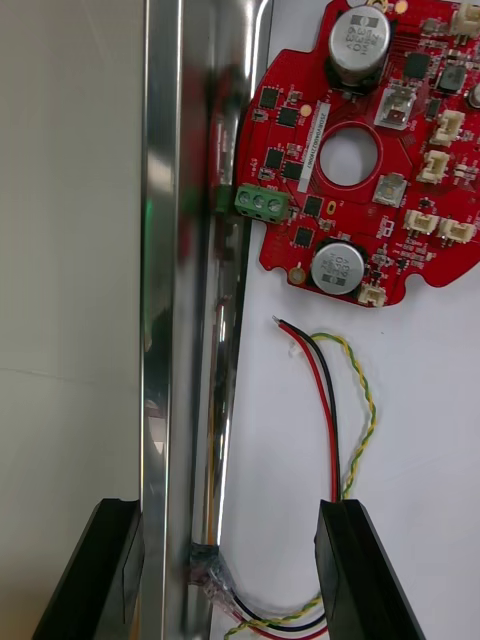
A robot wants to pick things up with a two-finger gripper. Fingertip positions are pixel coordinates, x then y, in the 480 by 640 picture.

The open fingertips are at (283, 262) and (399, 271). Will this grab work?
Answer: Yes

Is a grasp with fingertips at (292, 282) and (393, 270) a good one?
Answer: Yes

